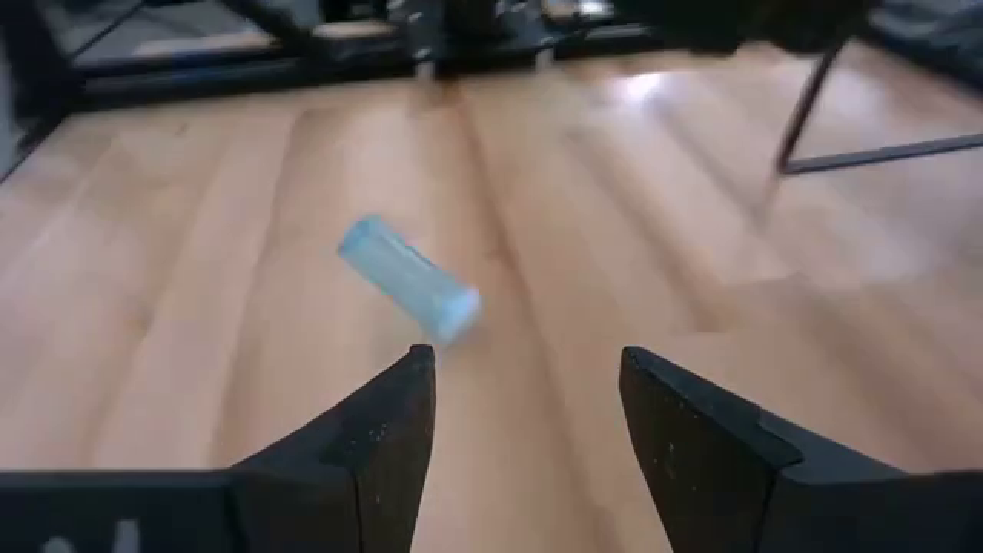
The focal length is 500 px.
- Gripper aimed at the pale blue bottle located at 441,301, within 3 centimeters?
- no
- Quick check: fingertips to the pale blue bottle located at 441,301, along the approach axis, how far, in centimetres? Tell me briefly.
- Approximately 11.2 centimeters.
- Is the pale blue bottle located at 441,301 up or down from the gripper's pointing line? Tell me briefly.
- You'd move down.
